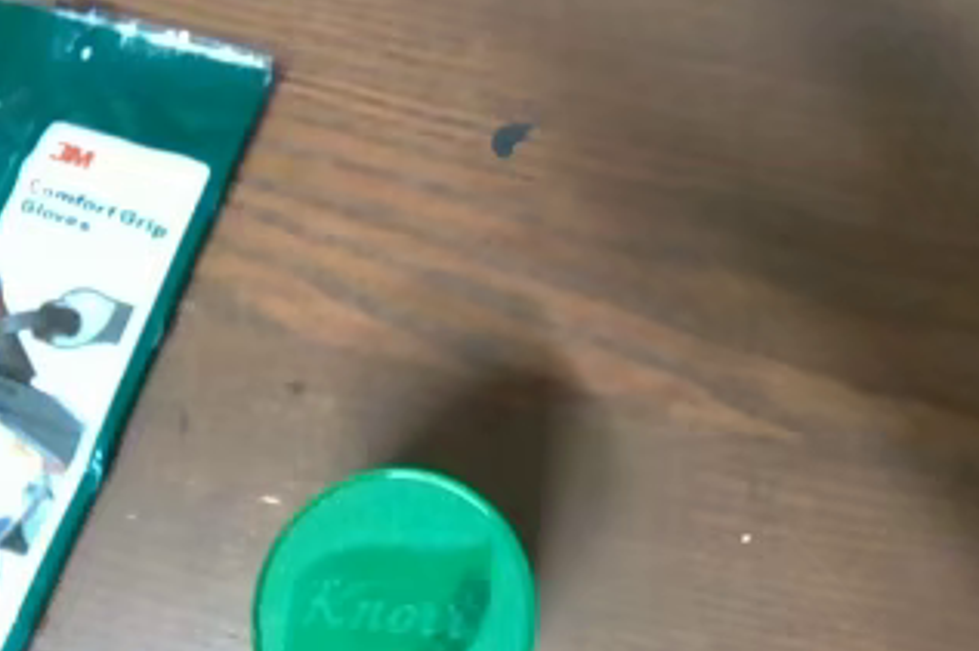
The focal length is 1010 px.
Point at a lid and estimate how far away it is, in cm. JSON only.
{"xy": [393, 609], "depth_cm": 22.7}
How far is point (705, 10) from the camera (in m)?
0.370
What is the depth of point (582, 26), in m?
0.369
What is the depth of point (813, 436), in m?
0.318
